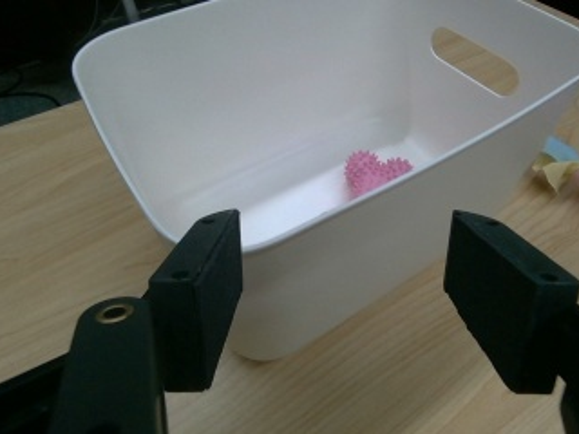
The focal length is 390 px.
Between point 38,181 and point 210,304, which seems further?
point 38,181

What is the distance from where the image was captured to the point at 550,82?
240 mm

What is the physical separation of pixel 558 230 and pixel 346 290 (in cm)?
21.4

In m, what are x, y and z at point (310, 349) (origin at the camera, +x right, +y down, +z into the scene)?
(0.014, 0.090, 0.264)

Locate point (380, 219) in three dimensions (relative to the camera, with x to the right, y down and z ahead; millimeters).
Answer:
(40, 1, 169)

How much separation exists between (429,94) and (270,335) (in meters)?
0.247

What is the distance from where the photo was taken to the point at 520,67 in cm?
25.4

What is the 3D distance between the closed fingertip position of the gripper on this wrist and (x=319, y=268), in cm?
6.3

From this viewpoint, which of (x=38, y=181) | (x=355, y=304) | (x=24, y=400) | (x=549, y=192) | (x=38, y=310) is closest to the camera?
(x=24, y=400)

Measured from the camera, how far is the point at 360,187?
1.014 feet

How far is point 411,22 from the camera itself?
31.6cm

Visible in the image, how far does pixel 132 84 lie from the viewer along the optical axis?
24.6 centimetres

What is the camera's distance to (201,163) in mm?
318

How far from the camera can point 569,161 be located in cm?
31.1

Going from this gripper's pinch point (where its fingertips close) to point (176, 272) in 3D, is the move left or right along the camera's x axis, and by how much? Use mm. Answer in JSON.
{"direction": "left", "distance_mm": 36}

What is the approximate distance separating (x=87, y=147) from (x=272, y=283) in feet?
1.014

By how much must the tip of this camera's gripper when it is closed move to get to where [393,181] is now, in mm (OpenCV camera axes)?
(26, -21, 39)

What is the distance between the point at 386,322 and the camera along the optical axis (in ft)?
0.897

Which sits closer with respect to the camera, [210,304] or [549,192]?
[210,304]

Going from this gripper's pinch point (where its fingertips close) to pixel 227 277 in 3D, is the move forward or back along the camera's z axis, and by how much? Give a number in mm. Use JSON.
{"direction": "back", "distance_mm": 23}

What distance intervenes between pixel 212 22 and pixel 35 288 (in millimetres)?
229

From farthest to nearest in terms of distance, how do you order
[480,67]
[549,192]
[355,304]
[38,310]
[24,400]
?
[480,67], [549,192], [38,310], [355,304], [24,400]

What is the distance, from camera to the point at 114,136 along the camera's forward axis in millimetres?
241

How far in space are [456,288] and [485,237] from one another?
19mm

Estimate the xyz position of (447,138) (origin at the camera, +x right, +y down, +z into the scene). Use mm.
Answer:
(138, -69, 335)

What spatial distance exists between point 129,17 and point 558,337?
171.5cm
